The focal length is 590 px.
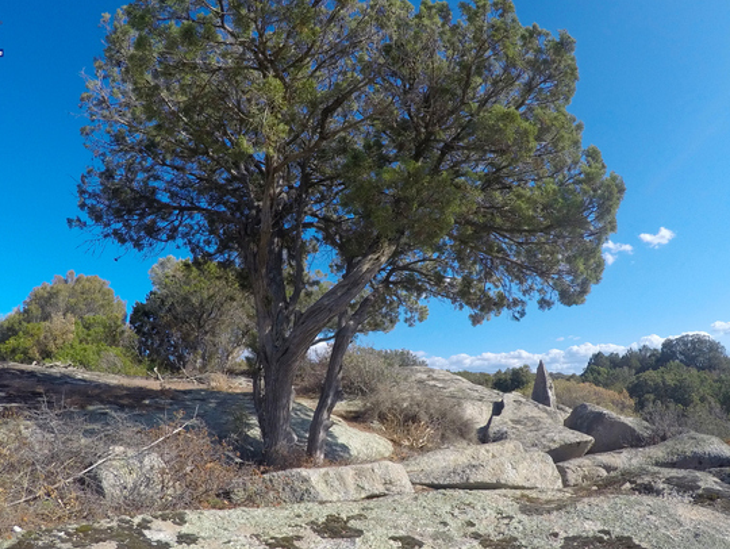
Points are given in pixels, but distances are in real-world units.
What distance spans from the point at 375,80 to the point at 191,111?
2.77 meters

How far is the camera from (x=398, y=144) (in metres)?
9.21

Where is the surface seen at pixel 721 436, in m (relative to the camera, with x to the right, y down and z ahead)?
(9.18, 4.17, 15.01)

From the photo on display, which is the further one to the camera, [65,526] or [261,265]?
[261,265]

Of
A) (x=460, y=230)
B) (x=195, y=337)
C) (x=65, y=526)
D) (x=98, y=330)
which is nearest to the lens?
(x=65, y=526)

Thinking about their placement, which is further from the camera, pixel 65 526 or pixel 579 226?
pixel 579 226

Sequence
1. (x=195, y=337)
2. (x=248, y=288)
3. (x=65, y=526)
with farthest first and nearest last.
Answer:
1. (x=195, y=337)
2. (x=248, y=288)
3. (x=65, y=526)

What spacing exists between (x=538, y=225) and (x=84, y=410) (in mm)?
8075

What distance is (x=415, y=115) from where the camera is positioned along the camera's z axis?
30.0 feet

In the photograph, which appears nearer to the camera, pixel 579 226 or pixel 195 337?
pixel 579 226

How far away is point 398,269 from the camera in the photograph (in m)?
10.8

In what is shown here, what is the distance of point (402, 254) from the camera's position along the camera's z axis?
1043 cm

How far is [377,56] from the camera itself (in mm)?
8968

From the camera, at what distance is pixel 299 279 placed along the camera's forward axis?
9.89 metres

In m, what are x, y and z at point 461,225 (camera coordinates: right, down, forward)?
(1.51, -0.76, 9.28)

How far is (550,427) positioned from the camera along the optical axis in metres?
11.3

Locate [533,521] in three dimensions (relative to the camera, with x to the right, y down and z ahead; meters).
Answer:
(1.01, 1.48, 3.46)

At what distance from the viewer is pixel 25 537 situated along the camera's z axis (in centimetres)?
244

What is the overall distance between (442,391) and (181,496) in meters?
12.5

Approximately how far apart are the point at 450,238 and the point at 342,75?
3142 millimetres

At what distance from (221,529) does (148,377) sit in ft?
46.1

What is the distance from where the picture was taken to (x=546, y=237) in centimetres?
960

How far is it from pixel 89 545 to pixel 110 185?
29.1 feet
